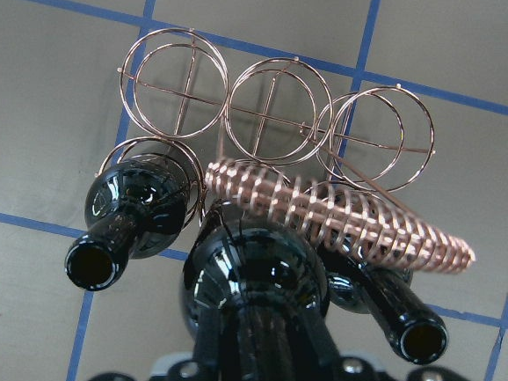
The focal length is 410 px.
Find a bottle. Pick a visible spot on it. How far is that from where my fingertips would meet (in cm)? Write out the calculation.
Where the fingertips would meet: at (259, 333), depth ≈ 16.0 cm
Bottle: at (135, 204), depth ≈ 25.8 cm
Forward = object depth − fingertip depth = 25.8 − 16.0 = 9.8 cm
Right of the fingertips ≈ -7.2 cm
Down from the fingertips ≈ -4.5 cm
Distance = √(forward² + right² + down²) = √(9.8² + (-7.2)² + (-4.5)²) = 13.0 cm
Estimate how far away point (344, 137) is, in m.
0.44
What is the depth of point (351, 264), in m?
0.25
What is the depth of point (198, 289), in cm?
18.9
